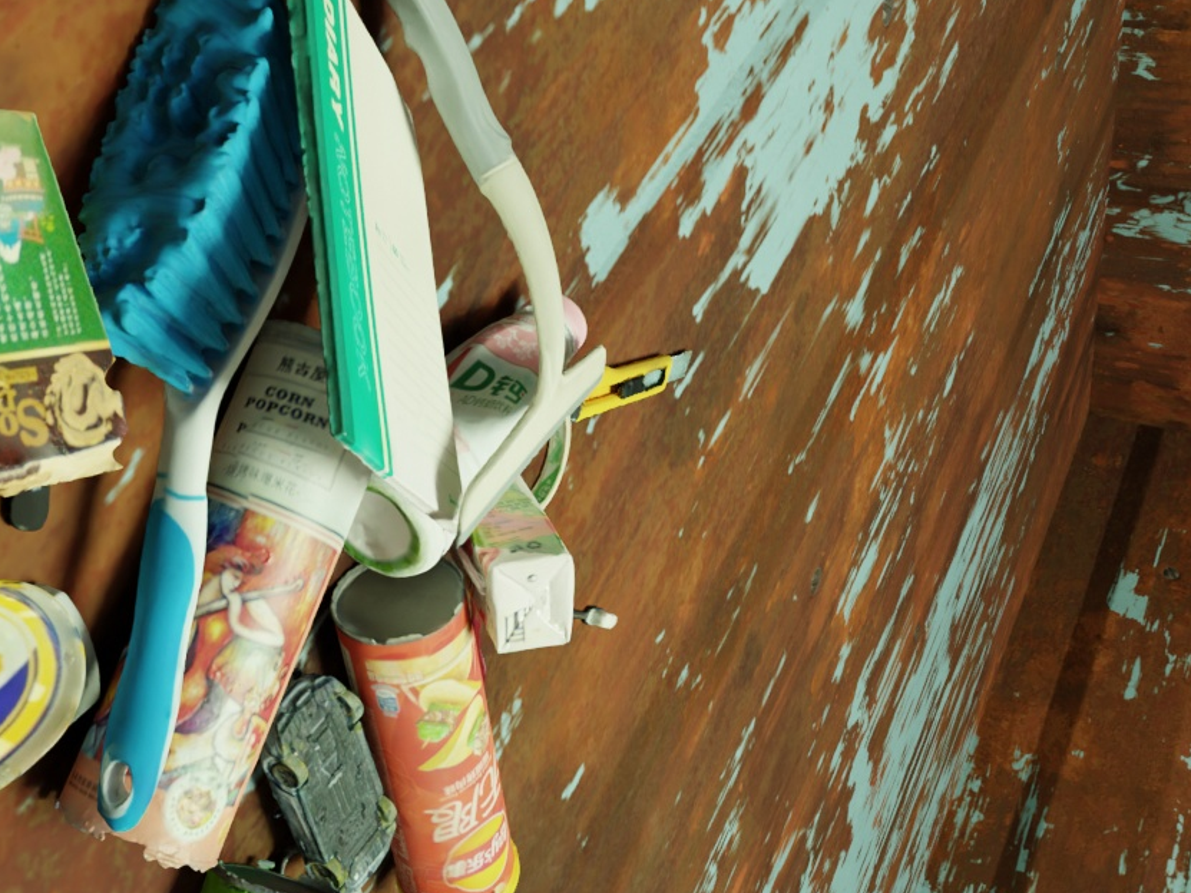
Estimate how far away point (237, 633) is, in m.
0.510
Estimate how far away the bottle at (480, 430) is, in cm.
68.1
